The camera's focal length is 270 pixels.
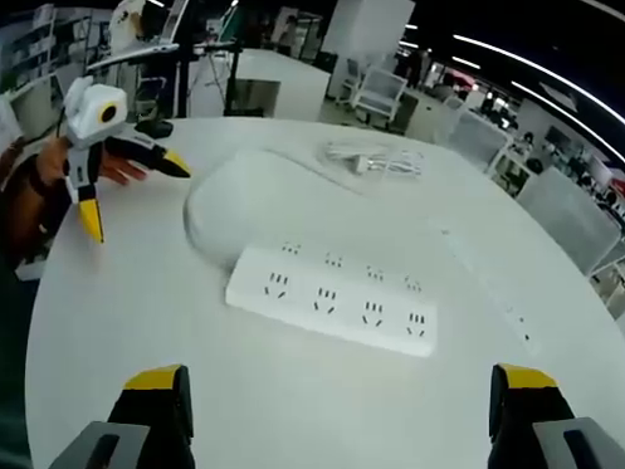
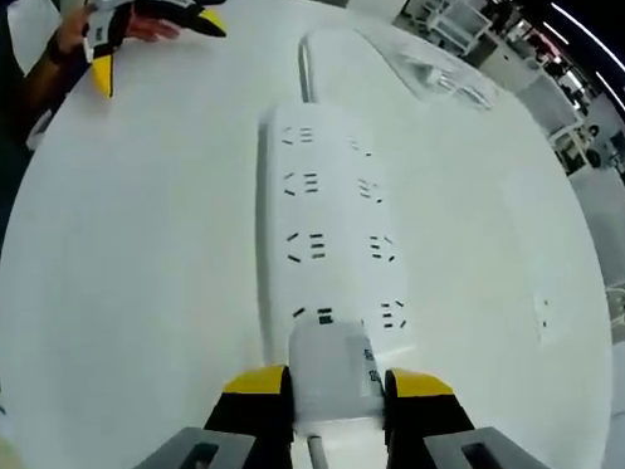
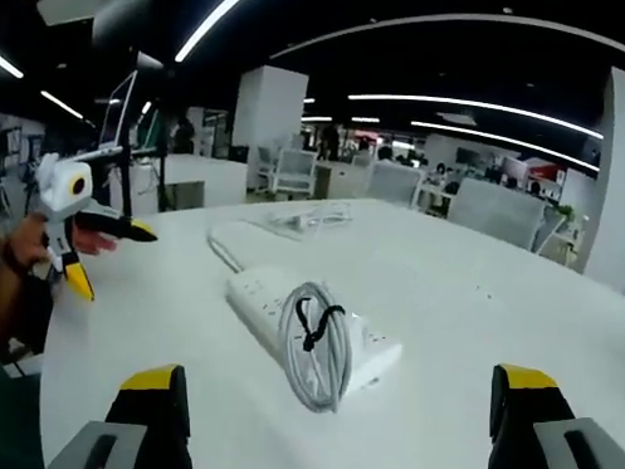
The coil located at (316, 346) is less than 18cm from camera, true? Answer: yes
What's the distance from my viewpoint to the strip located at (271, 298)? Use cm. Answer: 28.0
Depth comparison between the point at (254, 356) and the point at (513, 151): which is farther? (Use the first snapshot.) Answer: point at (513, 151)
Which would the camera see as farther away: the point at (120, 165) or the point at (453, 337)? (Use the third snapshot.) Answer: point at (120, 165)
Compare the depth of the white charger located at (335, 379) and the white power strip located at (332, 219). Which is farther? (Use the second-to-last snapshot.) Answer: white power strip
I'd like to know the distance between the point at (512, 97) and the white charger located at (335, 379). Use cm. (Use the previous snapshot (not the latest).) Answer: 104.4
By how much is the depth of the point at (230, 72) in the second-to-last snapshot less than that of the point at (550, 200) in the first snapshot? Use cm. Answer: 50.8
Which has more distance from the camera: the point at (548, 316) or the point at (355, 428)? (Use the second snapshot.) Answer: point at (548, 316)
